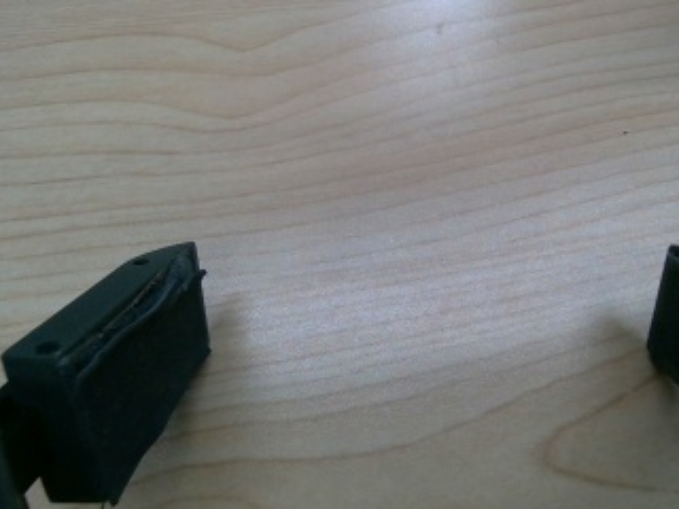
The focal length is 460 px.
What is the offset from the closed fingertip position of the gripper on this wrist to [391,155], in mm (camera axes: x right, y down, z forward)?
(-6, -27, 6)

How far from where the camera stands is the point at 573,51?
12.6 centimetres

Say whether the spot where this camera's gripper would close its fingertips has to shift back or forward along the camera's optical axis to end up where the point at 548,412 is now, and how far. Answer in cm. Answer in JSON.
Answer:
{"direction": "back", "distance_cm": 2.2}

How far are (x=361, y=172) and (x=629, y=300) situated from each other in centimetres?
6.8

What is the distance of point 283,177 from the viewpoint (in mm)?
116

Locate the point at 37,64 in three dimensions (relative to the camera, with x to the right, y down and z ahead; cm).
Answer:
(-8.6, -5.5, 13.9)

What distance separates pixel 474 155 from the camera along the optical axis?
0.375ft

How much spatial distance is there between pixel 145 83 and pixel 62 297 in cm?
6.3

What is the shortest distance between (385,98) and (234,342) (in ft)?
0.243

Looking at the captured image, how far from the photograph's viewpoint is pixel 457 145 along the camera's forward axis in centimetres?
11.6

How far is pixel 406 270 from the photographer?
103 millimetres

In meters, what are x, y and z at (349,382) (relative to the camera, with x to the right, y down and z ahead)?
(0.002, 0.026, 0.094)

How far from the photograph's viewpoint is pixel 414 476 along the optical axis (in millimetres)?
86

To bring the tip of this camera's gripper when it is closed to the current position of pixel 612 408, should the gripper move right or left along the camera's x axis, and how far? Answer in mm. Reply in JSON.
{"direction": "right", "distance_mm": 35}

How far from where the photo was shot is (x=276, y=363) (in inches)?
3.84

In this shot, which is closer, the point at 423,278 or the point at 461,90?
the point at 423,278

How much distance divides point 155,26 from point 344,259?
97 millimetres

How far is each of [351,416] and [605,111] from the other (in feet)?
0.334

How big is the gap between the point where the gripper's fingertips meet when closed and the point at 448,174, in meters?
0.023

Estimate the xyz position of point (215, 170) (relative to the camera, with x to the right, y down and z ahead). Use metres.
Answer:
(-0.031, -0.021, 0.119)

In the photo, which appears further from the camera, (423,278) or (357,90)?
(357,90)

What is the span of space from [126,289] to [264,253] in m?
0.041

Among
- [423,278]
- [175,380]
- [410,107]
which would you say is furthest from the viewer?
[410,107]

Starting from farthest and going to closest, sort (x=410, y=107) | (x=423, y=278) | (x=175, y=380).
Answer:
(x=410, y=107) > (x=423, y=278) > (x=175, y=380)

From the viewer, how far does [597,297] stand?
9.7 centimetres

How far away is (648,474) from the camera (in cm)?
8.2

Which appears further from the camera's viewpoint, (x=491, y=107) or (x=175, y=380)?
(x=491, y=107)
